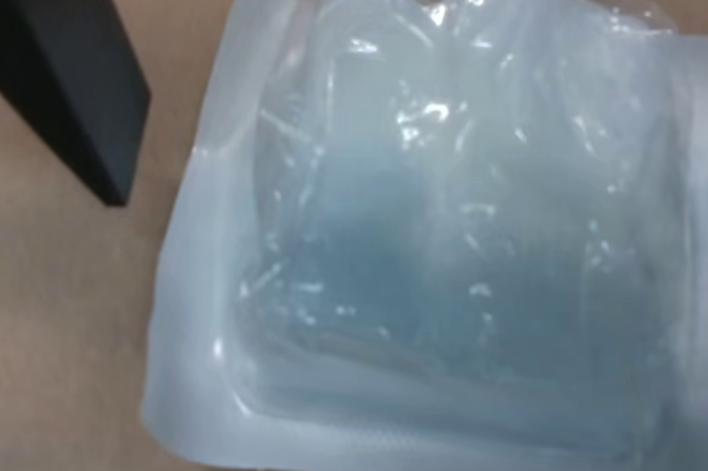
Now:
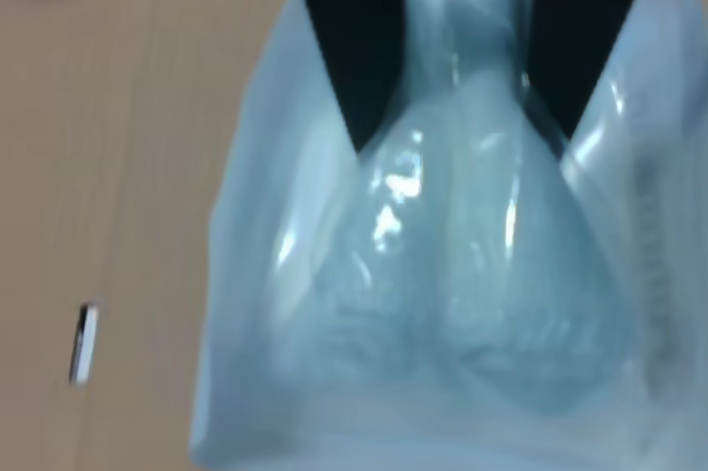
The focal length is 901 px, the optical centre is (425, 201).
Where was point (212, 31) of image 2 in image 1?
out of view
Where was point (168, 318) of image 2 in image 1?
out of view
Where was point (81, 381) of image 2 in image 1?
out of view
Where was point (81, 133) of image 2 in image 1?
out of view
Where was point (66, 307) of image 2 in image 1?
out of view
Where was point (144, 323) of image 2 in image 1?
out of view
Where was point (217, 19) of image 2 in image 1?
out of view
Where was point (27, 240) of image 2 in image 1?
out of view
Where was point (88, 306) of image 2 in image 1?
out of view
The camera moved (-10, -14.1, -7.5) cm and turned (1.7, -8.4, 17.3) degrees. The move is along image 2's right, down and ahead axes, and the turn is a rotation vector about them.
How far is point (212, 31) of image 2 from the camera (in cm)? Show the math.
Same point in image 1: out of view, so can't triangulate
Depth by eye ≈ 38.2 cm
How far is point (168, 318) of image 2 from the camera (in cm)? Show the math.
Same point in image 1: out of view, so can't triangulate
Depth by eye ≈ 32.0 cm
